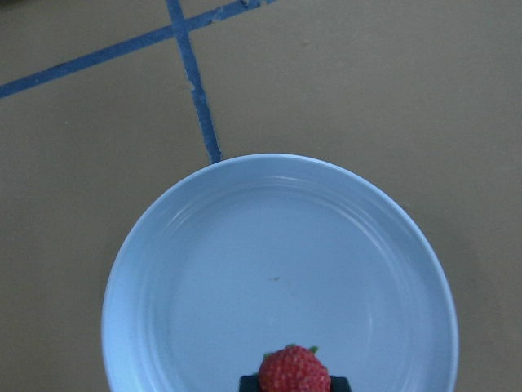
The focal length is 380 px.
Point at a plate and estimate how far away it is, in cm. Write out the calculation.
Pixel: (267, 252)
Endpoints: (111, 273), (443, 273)
Apparent size = 443 - 111 = 332 px
Actual size ≈ 19.3 cm
Distance = focal length * actual size / apparent size = 380 * 19.3 / 332 = 22.1 cm
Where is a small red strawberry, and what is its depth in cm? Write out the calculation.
Pixel: (292, 369)
Endpoints: (259, 368), (325, 368)
Apparent size = 325 - 259 = 66 px
Actual size ≈ 2.4 cm
Distance = focal length * actual size / apparent size = 380 * 2.4 / 66 = 13.8 cm
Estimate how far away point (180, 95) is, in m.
0.26
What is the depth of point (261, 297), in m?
0.24
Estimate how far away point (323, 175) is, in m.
0.23
